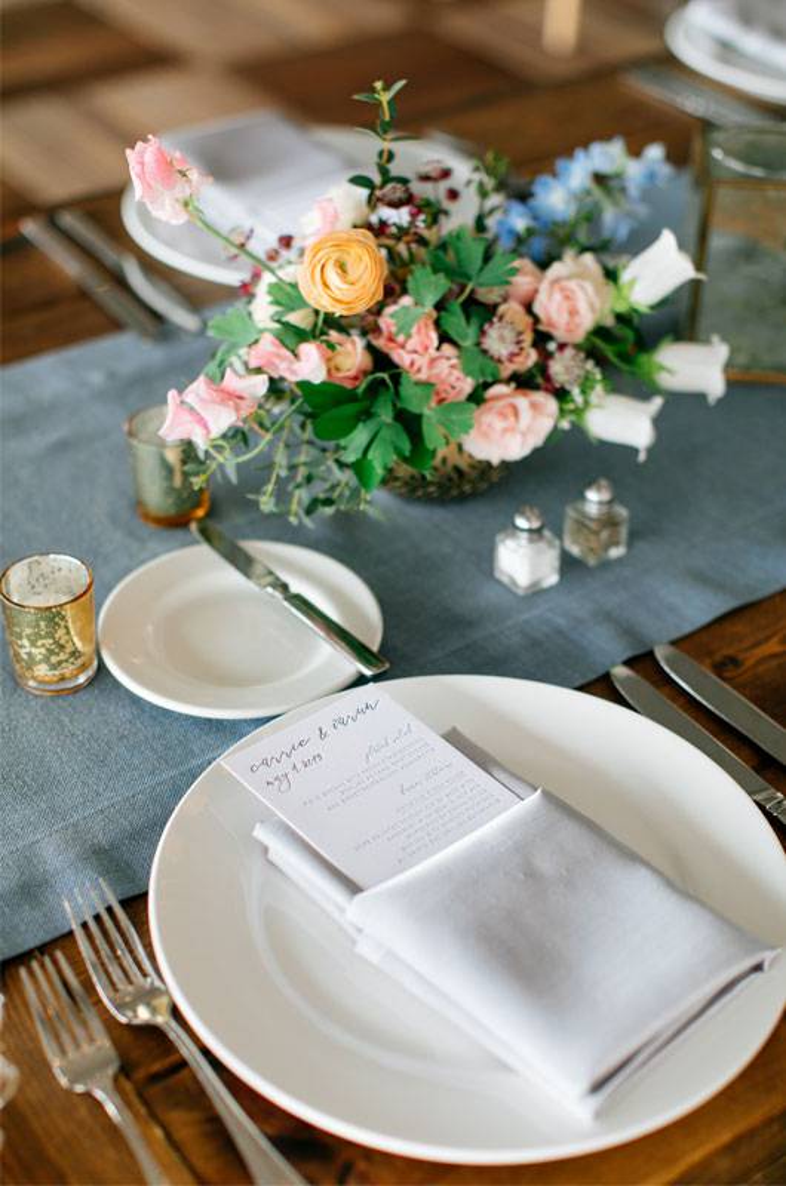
In camera coordinates, the silver dinner knife seen at 291,599 has a depth of 1.30 metres.
Relative to the camera, the white dinner plate seen at 209,249 sits at a depth of 1.55 metres.
Between the printed menu card and the gold mercury glass votive holder seen at 162,473, the lens is nearest to the printed menu card.
Relative to the camera, the folded white napkin seen at 539,940 sits at a depth of 1.04 metres.
In this image, the depth of the gold footed bowl is roughly 1.39 metres.
